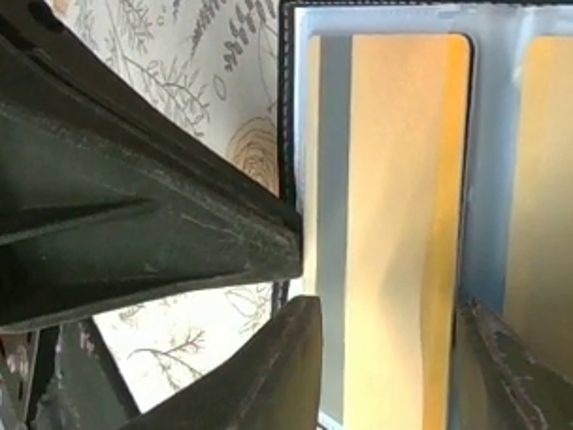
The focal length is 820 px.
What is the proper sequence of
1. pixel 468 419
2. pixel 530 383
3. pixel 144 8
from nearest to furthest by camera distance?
pixel 530 383 < pixel 468 419 < pixel 144 8

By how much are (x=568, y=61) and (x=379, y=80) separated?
0.156 feet

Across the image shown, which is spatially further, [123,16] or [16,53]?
[123,16]

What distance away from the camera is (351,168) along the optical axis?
0.174 meters

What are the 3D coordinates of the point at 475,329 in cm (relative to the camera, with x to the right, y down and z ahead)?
(2.9, 1.7, 12.1)

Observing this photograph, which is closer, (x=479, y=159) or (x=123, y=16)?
(x=479, y=159)

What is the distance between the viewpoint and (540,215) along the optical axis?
0.131 m

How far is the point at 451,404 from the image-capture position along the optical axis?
0.154 meters

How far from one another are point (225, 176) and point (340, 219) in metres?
0.029

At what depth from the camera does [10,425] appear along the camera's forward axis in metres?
0.435

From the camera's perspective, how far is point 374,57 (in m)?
0.165

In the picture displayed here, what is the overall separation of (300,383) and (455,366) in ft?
0.158

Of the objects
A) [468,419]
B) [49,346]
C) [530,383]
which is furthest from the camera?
[49,346]

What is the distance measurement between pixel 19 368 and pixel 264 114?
0.729ft

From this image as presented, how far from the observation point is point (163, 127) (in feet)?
0.623

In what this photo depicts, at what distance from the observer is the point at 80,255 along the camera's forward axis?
0.200 meters

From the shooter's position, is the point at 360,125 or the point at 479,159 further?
the point at 360,125

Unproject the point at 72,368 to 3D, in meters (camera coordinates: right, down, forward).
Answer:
(-0.089, 0.065, 0.357)

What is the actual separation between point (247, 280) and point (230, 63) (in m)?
0.070

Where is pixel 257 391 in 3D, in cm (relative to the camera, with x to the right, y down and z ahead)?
(-0.3, 2.1, 9.8)

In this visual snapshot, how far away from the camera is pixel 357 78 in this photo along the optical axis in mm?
171

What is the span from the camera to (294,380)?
11.0cm

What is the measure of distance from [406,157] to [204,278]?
62 millimetres
